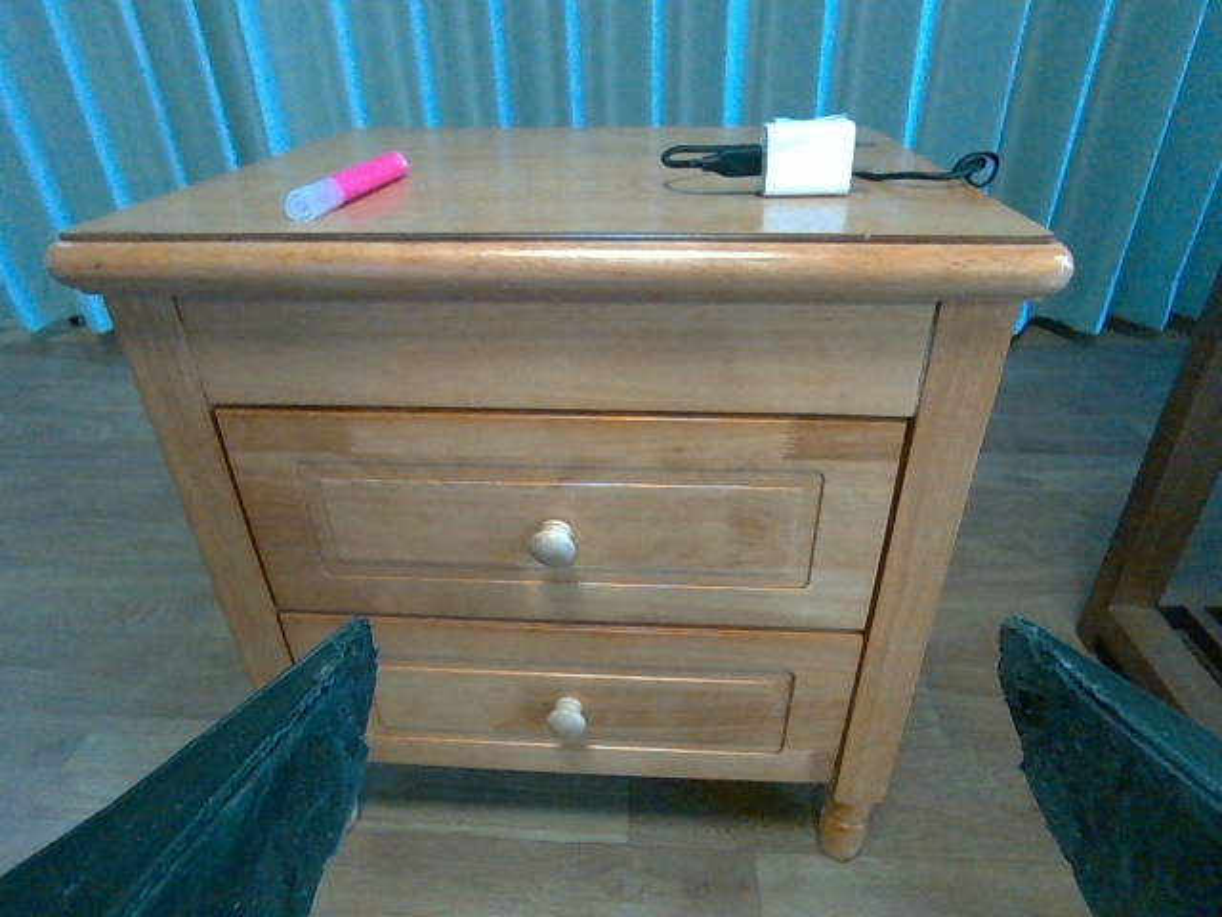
In top-left-origin pixel coordinates, is the y of the white charger block at column 808, row 153 minus the y of the round wooden knob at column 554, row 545 negative or positive? -> negative
If this image were projected onto a see-through screen, is the white charger block at column 808, row 153 on the right or left for viewers on the projector's side? -> right
Looking from the camera, where would a wedge on the round wooden knob stop it from drifting sideways into the white charger block at column 808, row 153, right or left? -> right
